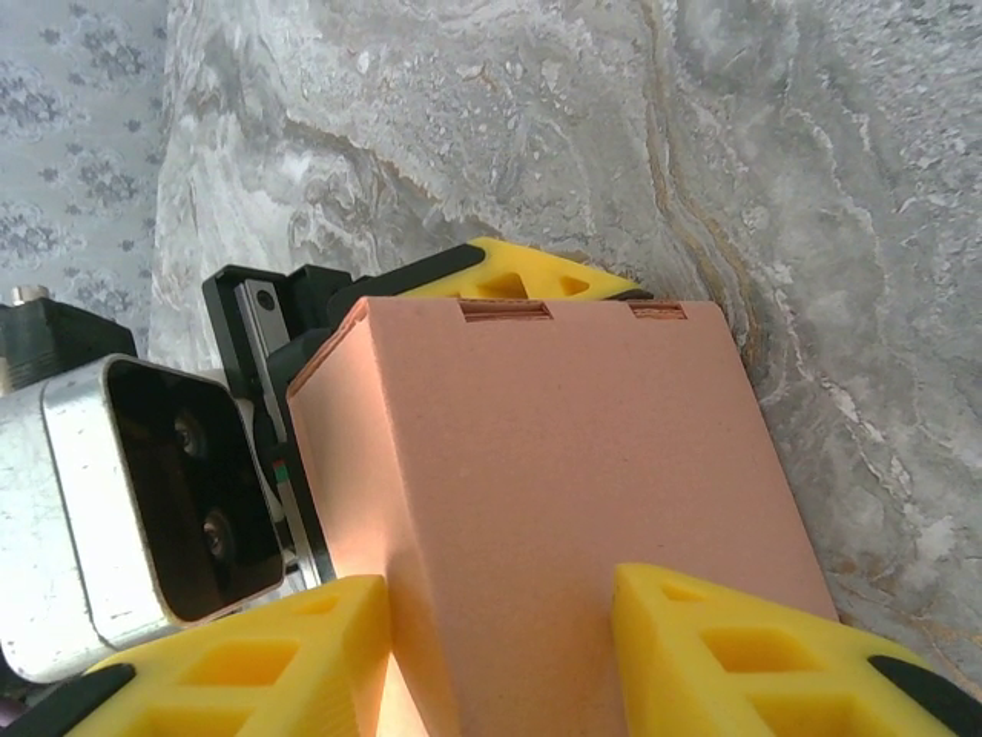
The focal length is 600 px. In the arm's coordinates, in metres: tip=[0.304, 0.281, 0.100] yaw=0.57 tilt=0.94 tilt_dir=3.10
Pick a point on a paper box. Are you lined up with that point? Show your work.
Paper box: pixel (568, 446)
Going straight down, the gripper lands at: (499, 596)
Offset right in the image ≈ 0.001 m
Offset up in the image ≈ 0.022 m
Image right, in the arm's axes = (cos(yaw), sin(yaw)) = (cos(0.57), sin(0.57)) = (0.842, 0.540)
Image up, in the arm's axes = (-sin(yaw), cos(yaw)) = (-0.540, 0.842)
Move = offset right × image right + offset up × image up = 0.001 × (0.842, 0.540) + 0.022 × (-0.540, 0.842) = (-0.011, 0.019) m
Target = tip + move = (0.304, 0.281) + (-0.011, 0.019) = (0.293, 0.300) m
Distance to move = √((-0.011)² + 0.019²) = 0.022 m
Lined up (within 0.02 m)? 0.022 ≥ 0.02, so no
